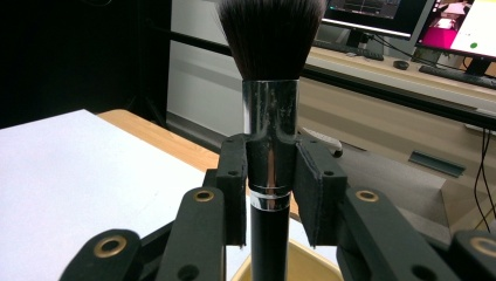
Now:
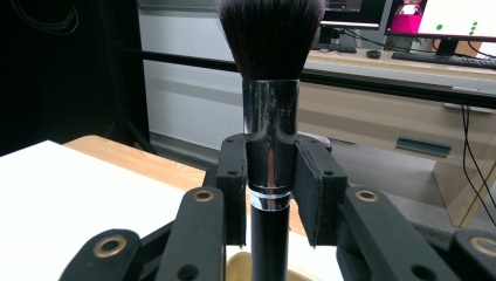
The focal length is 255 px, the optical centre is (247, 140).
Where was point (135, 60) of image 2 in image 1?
[162, 39]
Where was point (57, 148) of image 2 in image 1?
[92, 118]
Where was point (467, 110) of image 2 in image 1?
[488, 134]
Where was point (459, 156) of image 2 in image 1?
[471, 178]
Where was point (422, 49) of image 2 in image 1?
[450, 65]
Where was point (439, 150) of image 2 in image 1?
[452, 169]
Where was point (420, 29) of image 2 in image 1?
[453, 45]
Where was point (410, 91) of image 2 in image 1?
[433, 108]
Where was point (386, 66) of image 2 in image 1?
[411, 78]
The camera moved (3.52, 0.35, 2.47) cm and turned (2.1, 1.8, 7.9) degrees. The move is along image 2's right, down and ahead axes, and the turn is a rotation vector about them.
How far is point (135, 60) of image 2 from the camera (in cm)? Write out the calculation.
In image 1: (162, 39)
Lens distortion: small
Without the rotation = (162, 39) rotated by (-2.1, -1.8, -7.9) degrees = (142, 62)
Parallax in x = 142 - 135 = 7 px, too small to triangulate
Depth ≈ 150.5 cm
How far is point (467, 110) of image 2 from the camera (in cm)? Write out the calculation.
In image 1: (488, 134)
Lens distortion: small
Without the rotation = (488, 134) rotated by (-2.1, -1.8, -7.9) degrees = (470, 112)
Parallax in x = 470 - 467 = 3 px, too small to triangulate
Depth ≈ 100.4 cm
